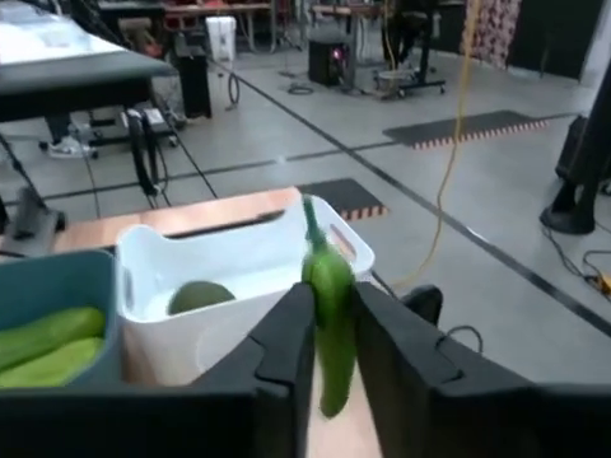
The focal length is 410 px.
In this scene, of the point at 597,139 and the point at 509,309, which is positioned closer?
the point at 509,309

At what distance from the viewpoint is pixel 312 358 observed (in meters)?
0.08

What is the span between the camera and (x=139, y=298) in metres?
0.36

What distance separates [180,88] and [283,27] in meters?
2.13

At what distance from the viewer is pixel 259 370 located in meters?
0.06

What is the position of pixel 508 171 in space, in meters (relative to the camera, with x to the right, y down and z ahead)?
(1.420, -0.405, 2.931)

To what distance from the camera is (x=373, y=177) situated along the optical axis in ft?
9.20

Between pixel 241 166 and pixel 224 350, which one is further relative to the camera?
pixel 241 166

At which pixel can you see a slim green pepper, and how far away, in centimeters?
[326, 305], 10.5 centimeters

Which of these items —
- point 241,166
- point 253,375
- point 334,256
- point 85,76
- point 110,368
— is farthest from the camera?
point 241,166

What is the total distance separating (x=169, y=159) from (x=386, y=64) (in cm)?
290.5

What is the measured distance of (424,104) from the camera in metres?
4.29

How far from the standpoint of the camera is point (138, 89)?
0.71m

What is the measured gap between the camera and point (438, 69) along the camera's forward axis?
205.92 inches

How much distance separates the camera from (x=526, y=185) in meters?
2.72

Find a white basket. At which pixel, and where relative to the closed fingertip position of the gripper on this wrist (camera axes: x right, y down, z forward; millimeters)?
[251, 275], offset (-66, 31, 335)

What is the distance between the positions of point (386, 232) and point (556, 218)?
93.4 centimetres

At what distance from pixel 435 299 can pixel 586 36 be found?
5.54 meters

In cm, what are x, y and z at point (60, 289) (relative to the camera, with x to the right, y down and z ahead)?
(-20.7, 5.1, 34.0)
